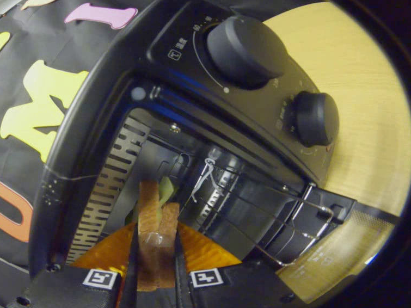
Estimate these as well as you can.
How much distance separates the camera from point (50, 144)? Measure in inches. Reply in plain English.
The camera sees point (50, 144) at a depth of 15.1 inches.

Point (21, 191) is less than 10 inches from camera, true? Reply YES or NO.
NO

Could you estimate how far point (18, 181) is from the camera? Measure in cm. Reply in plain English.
The range from the camera to point (18, 181) is 34.5 centimeters.

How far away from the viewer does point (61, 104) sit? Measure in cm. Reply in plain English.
The camera sees point (61, 104) at a depth of 38.8 centimeters.

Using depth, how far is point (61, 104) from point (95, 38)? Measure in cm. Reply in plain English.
Going straight from point (61, 104) to point (95, 38) covers 29.0 centimeters.

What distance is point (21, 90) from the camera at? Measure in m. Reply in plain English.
Relative to the camera, point (21, 90) sits at a depth of 0.333 meters.

